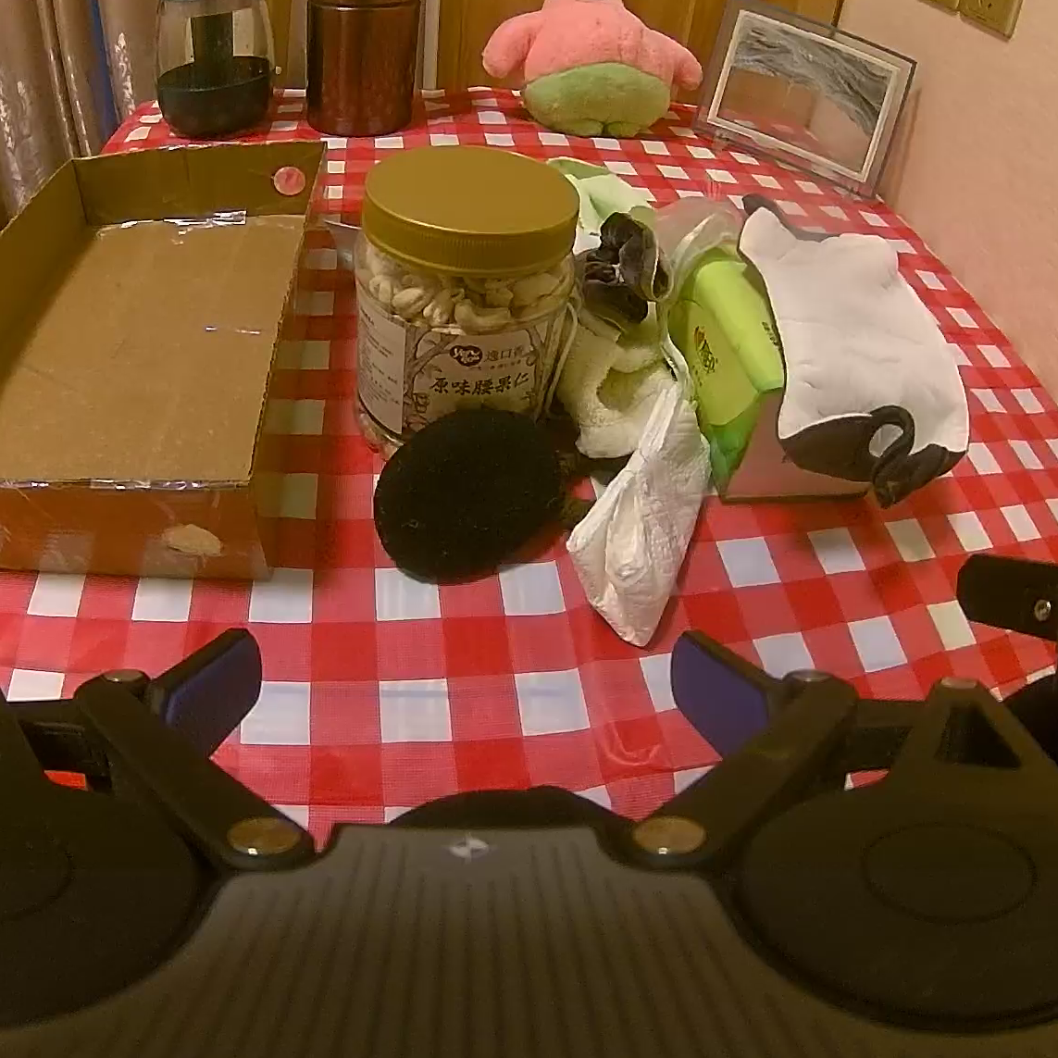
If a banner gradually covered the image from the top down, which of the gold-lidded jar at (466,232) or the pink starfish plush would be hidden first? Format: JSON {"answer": "the pink starfish plush"}
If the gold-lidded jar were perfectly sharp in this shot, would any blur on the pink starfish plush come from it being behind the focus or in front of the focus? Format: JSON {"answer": "behind the focus"}
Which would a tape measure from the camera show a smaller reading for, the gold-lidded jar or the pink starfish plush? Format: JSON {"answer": "the gold-lidded jar"}
